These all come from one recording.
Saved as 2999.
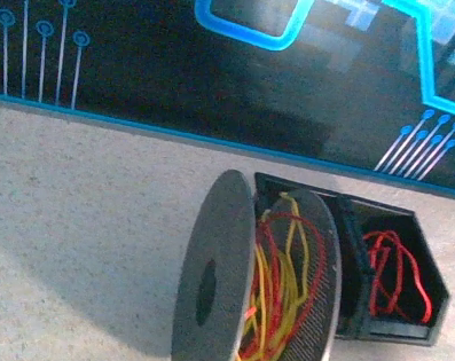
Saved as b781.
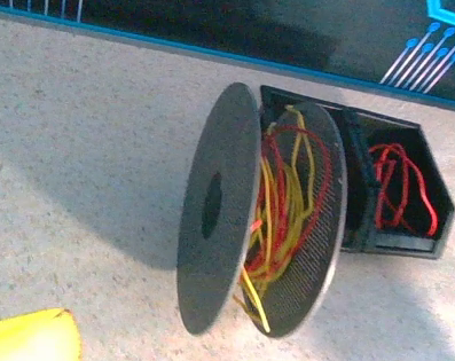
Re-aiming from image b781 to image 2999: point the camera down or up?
Up.

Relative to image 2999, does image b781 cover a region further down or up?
Down.

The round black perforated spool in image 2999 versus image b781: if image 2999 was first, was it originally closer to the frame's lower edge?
Yes.

